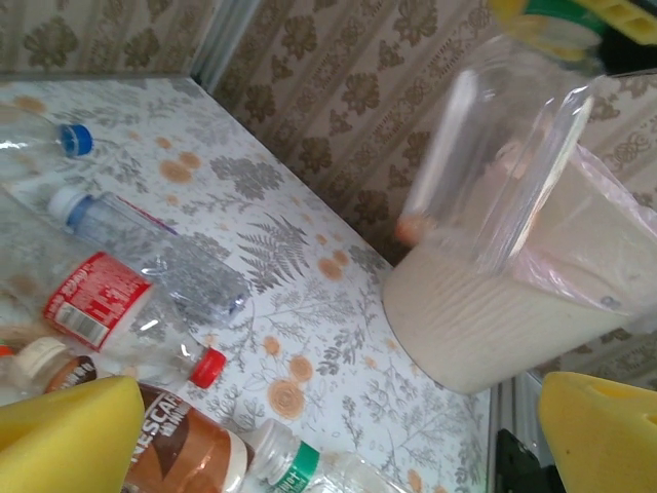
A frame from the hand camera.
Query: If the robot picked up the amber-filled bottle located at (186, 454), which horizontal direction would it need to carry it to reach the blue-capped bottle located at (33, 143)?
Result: left
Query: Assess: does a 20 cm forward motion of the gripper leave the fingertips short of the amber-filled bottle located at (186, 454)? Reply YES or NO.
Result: NO
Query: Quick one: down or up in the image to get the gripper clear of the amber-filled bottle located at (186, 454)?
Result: up
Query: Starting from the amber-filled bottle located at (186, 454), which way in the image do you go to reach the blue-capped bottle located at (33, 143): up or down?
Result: up
